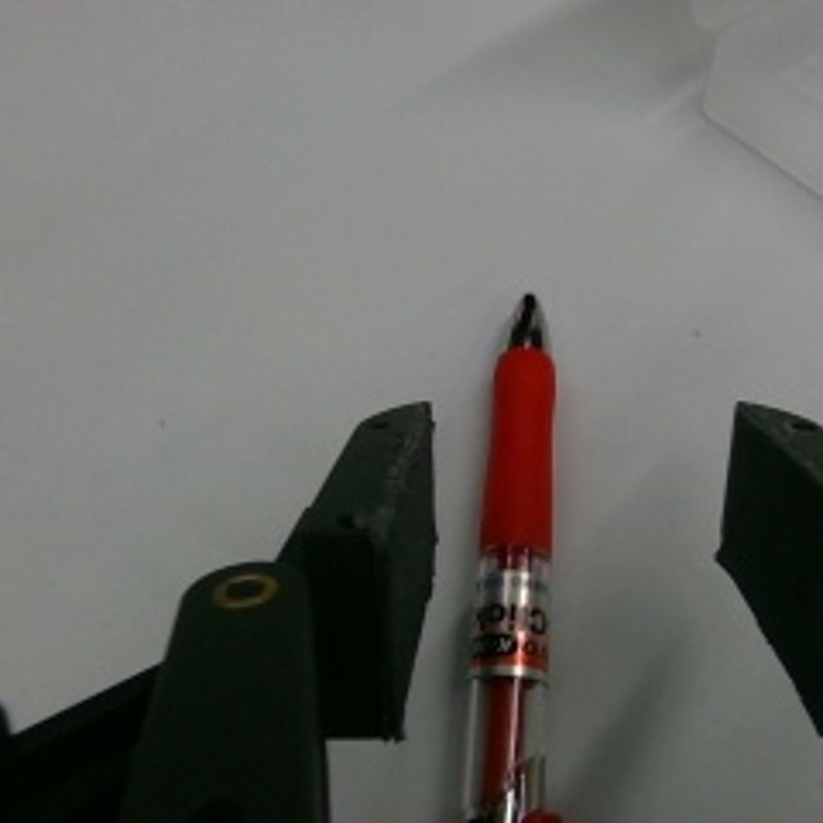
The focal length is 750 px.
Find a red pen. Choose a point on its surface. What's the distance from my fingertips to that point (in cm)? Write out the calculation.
Where the fingertips would meet: pixel (581, 461), depth ≈ 11.4 cm
Red pen: pixel (505, 670), depth ≈ 11.0 cm
Ahead = object depth - fingertip depth = 11.0 - 11.4 = -0.4 cm
Right of the fingertips ≈ -1.1 cm
Down from the fingertips ≈ 3.1 cm
Total distance = sqrt(ahead^2 + right^2 + down^2) = sqrt((-0.4)^2 + (-1.1)^2 + 3.1^2) = 3.3 cm
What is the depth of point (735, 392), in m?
0.149
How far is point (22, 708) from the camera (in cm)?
11.5
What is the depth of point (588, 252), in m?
0.168
